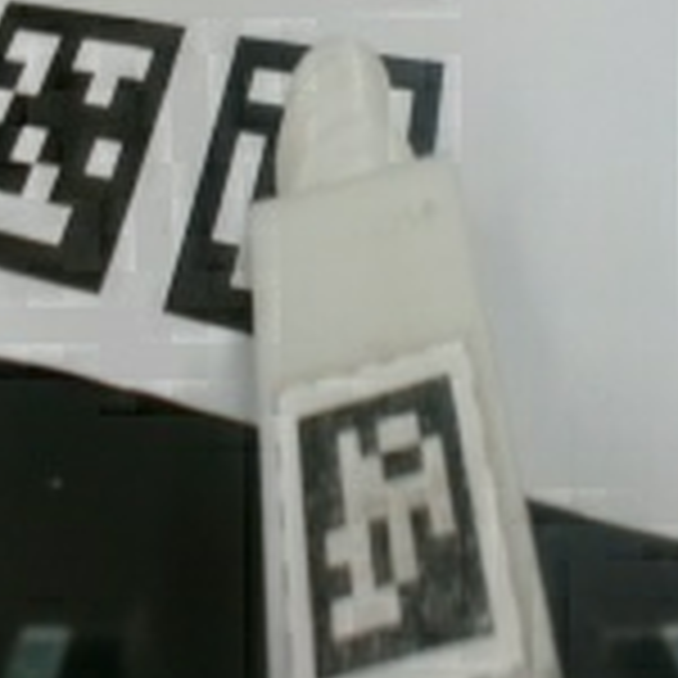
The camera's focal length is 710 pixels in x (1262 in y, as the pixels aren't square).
**For the spot at pixel (522, 137) and the spot at pixel (241, 576), whose distance to the camera is larger? Answer in JSON.**
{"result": "spot at pixel (522, 137)"}

**which is deeper the spot at pixel (381, 544) or the spot at pixel (11, 481)
Answer in JSON.**
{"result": "spot at pixel (11, 481)"}

**So how far away from us is the point @ (377, 436) in this picture, in cm? Answer in JSON.**
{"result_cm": 8.7}

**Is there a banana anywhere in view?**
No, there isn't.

**Find out if the spot at pixel (549, 567) is farther than 20 cm from the camera
Answer in JSON.**
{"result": false}

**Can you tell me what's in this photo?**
A pale, blocky object with a rounded tip and a black-and-white marker stuck on it lies over a white sheet printed with similar markers, with a dark surface below.

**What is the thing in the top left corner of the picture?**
It's a printed black-and-white square marker, partly cut off by the edge of the picture.

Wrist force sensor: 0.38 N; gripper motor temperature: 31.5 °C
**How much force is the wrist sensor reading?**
0.38 N

